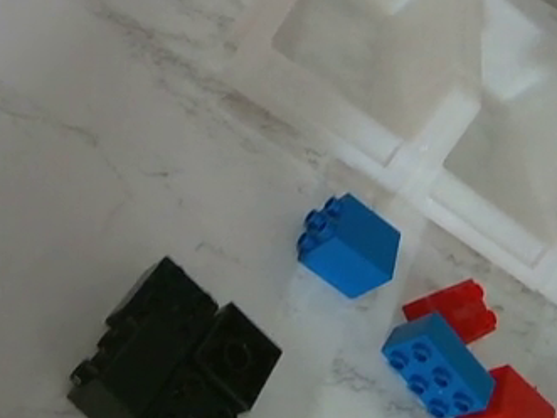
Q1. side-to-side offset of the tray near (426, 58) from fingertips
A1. 9.8 centimeters right, more or less.

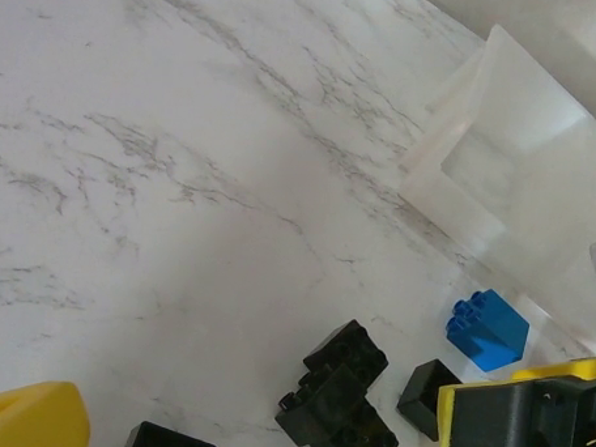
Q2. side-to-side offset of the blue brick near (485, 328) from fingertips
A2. 8.8 centimeters right, more or less.

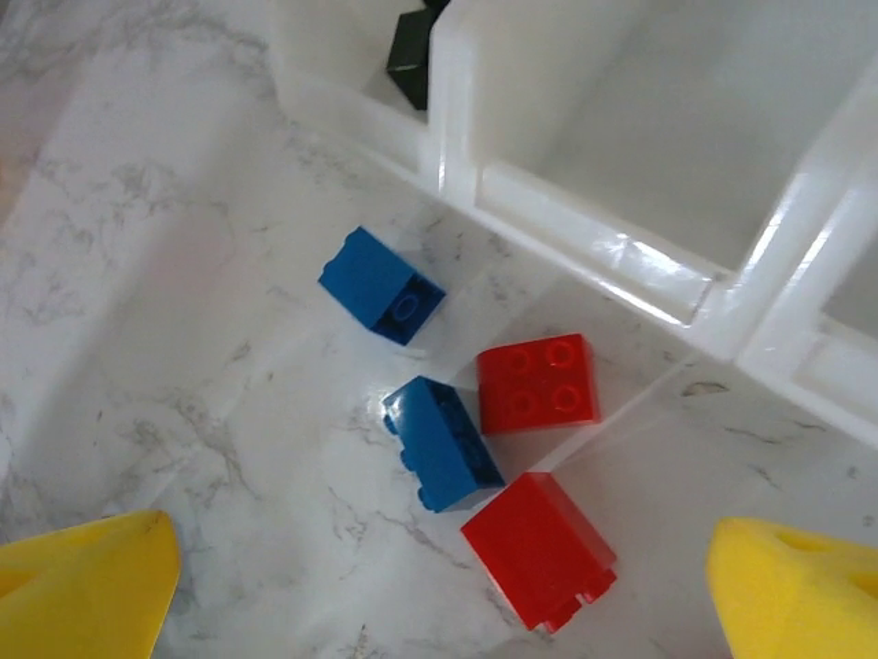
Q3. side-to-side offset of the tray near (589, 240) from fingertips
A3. 4.9 centimeters right, more or less.

